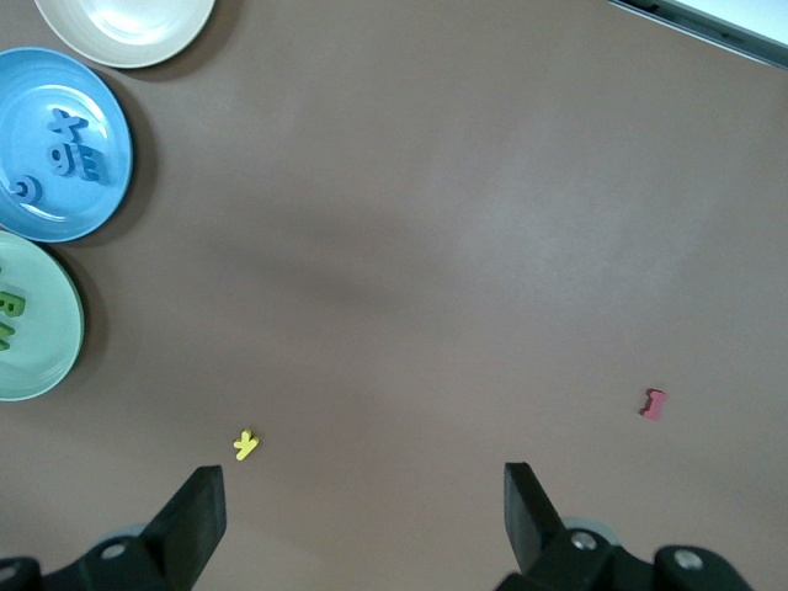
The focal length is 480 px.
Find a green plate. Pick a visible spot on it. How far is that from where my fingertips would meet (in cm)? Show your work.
Where the fingertips would meet: pixel (365, 470), depth ≈ 16.4 cm
Green plate: pixel (42, 323), depth ≈ 55.1 cm
Ahead = object depth - fingertip depth = 55.1 - 16.4 = 38.7 cm
Right of the fingertips ≈ -40.3 cm
Down from the fingertips ≈ -3.0 cm
Straight-line distance = √(ahead² + right² + down²) = √(38.7² + (-40.3)² + (-3.0)²) = 56.0 cm
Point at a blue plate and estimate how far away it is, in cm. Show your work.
Position in the image: (64, 128)
Edge pixels: (66, 56), (66, 240)
Apparent size = 240 - 56 = 184 px
Actual size ≈ 19.0 cm
Depth = focal length × actual size / apparent size = 480 × 19.0 / 184 = 49.6 cm
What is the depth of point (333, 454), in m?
0.56
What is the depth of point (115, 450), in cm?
57.7
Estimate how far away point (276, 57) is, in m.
0.49
